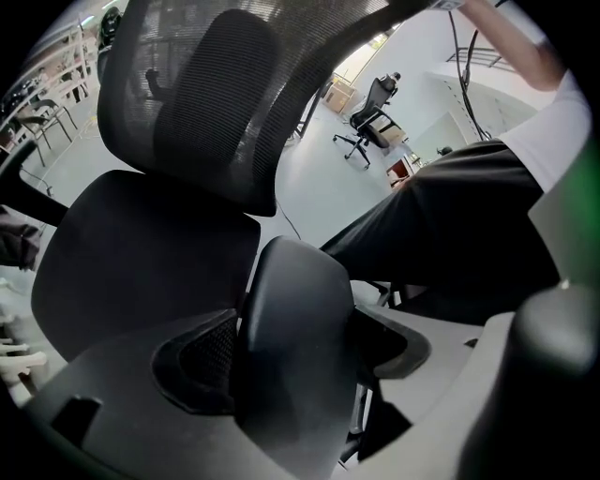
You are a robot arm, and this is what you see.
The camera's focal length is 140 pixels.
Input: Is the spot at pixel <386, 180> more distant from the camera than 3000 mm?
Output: no
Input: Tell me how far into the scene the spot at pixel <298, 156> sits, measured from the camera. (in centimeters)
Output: 115.2 cm
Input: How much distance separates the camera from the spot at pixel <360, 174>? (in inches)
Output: 59.5 in
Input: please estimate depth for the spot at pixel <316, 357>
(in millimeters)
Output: 79 mm
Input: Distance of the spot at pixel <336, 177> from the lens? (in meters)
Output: 1.264 m
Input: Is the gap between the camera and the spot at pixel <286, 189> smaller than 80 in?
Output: yes
